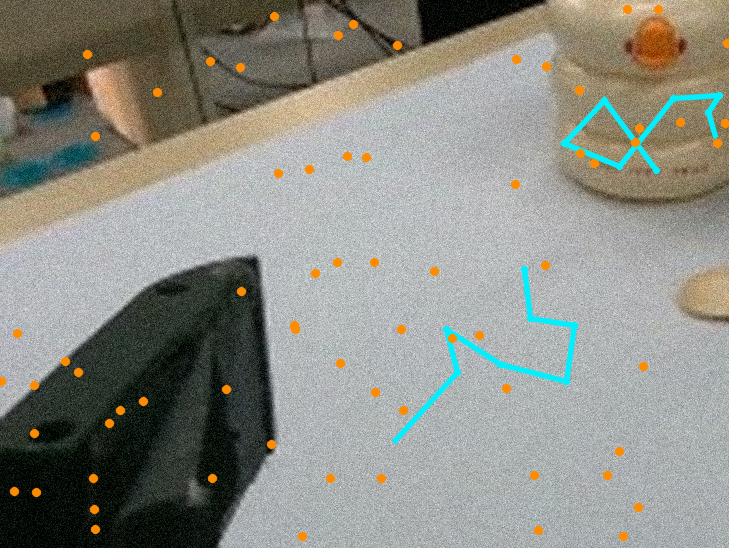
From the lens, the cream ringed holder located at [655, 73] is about 15.0 in away.
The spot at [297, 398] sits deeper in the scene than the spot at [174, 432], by 10.7 in.
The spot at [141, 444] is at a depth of 3.0 in.
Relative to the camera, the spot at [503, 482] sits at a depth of 11.8 in.
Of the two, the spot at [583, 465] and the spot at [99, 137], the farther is the spot at [99, 137].
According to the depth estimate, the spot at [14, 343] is 16.2 in from the camera.
